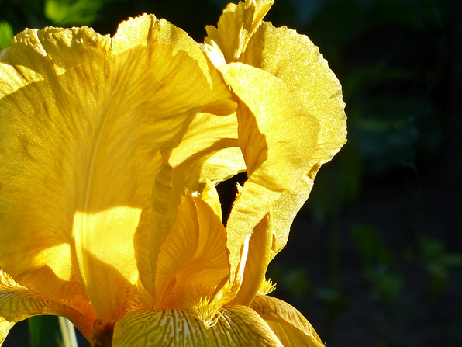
what depth is the yellow iris flower at

about 27.8cm

For the log: distance between the upright standard petal located at x=87, y=154 and the yellow iris flower located at x=161, y=281?

about 3.2cm

How far back from the lens is the upright standard petal located at x=87, y=154?

about 26.8cm

